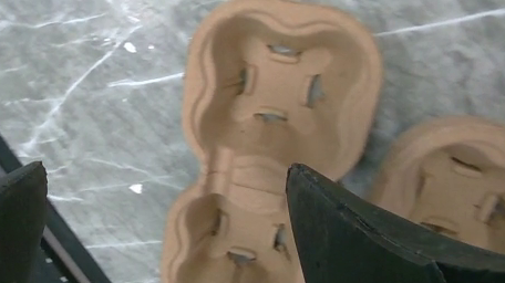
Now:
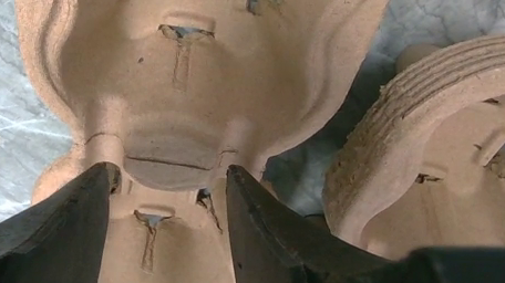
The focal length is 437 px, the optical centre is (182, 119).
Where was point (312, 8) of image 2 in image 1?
[340, 97]
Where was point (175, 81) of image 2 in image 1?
[262, 142]
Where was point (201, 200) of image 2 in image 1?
[276, 246]
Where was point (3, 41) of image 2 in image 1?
[158, 122]
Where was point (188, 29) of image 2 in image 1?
[271, 116]
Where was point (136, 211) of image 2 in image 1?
[229, 252]
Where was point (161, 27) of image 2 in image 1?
[255, 114]
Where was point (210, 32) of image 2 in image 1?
[285, 118]
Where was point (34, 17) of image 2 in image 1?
[192, 95]
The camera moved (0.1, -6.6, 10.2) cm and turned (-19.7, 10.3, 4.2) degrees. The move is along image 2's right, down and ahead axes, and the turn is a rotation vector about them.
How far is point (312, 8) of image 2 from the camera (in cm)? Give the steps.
Same point in image 1: (340, 97)
Lens distortion: small
With the camera's turn undone = (340, 97) rotated by (19.7, -10.3, -4.2) degrees = (257, -67)
Shift in y = -67 - 8 = -75 px
Pixels from centre = -67 - 119 = -186 px
Depth = (focal length * move down - pixels from centre * move ahead) / shift = (437 * (-6.6) - (-186) * 10.2) / (-75) = (-2884.2 - (-1897.2)) / (-75) = -987 / (-75) = 13.2 cm
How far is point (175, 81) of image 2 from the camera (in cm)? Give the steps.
Same point in image 1: (262, 142)
Lens distortion: small
With the camera's turn undone = (262, 142) rotated by (19.7, -10.3, -4.2) degrees = (179, -15)
Shift in y = -15 - 81 = -96 px
Pixels from centre = -15 - 119 = -134 px
Depth = (focal length * move down - pixels from centre * move ahead) / shift = (437 * (-6.6) - (-134) * 10.2) / (-96) = (-2884.2 - (-1366.8)) / (-96) = -1517.4 / (-96) = 15.8 cm
